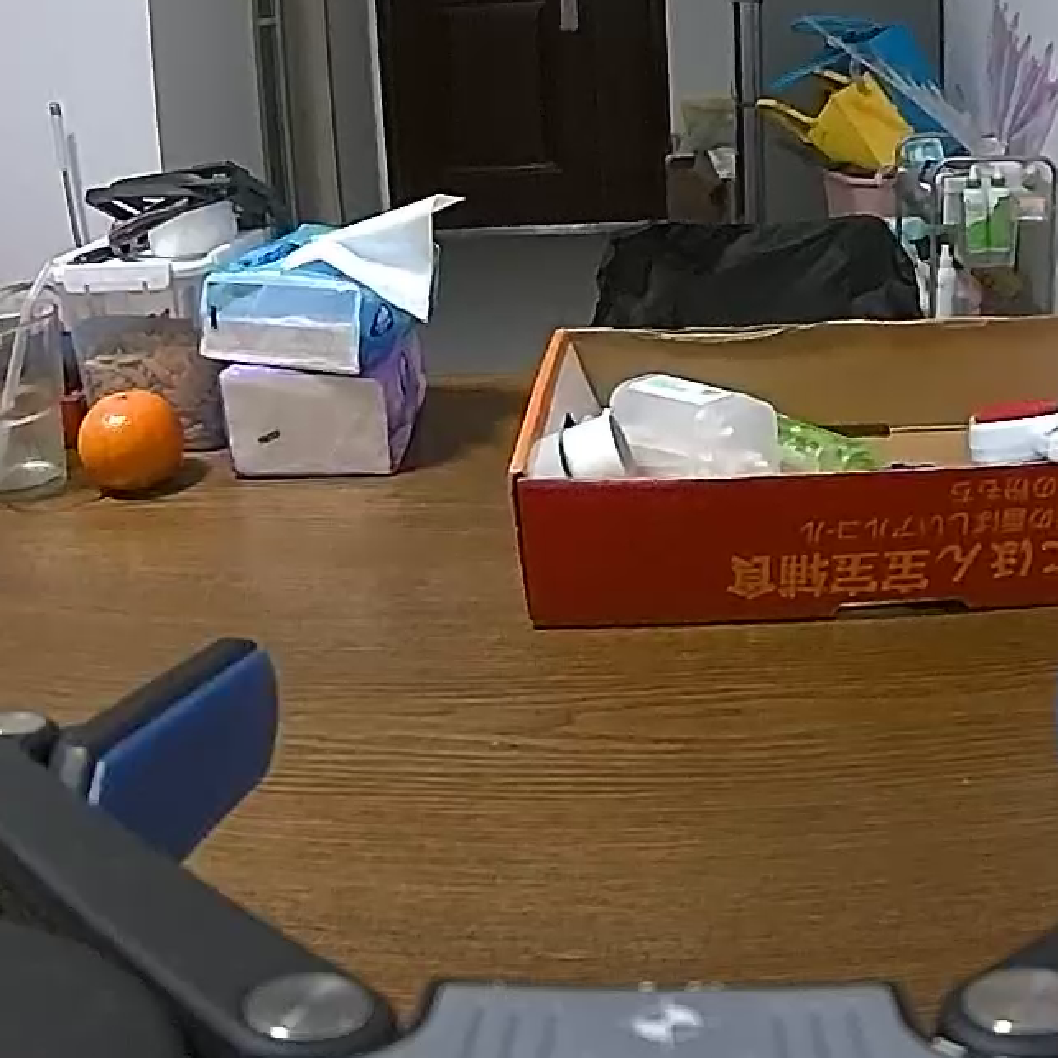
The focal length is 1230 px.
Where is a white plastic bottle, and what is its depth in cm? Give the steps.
Position in the image: (682, 431)
Opposite edges: (616, 426), (777, 426)
Size in pixels = 777 - 616 = 161 px
Physical size: about 8.1 cm
Distance = focal length * physical size / size in pixels = 1230 * 8.1 / 161 = 61.9 cm
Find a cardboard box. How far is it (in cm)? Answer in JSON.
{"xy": [938, 529], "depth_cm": 50.4}
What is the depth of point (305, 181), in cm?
406.9
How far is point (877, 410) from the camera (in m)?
0.728
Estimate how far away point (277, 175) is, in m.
3.851
